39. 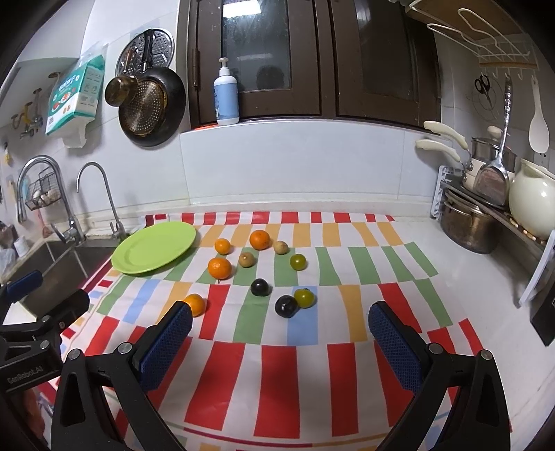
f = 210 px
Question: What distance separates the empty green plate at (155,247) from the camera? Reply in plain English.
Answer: 443 mm from the camera.

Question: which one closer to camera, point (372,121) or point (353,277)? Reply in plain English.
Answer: Pretty sure it's point (353,277).

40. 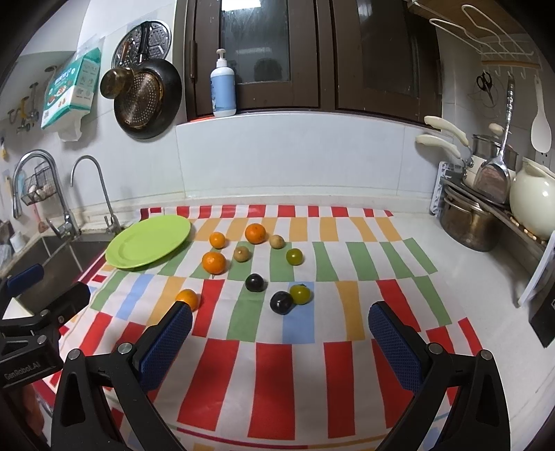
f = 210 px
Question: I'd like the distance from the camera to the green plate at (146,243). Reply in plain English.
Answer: 423 mm, roughly.

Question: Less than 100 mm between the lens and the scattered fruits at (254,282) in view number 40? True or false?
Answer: false

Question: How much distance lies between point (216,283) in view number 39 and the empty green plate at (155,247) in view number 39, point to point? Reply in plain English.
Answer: It's about 220 mm.

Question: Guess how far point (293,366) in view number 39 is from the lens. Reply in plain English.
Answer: 212 mm from the camera.

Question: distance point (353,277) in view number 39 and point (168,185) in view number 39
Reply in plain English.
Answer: The distance is about 532 mm.

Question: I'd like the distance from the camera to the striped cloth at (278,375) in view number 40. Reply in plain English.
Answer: I'd say 196 mm.

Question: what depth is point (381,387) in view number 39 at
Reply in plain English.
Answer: Roughly 173 mm.

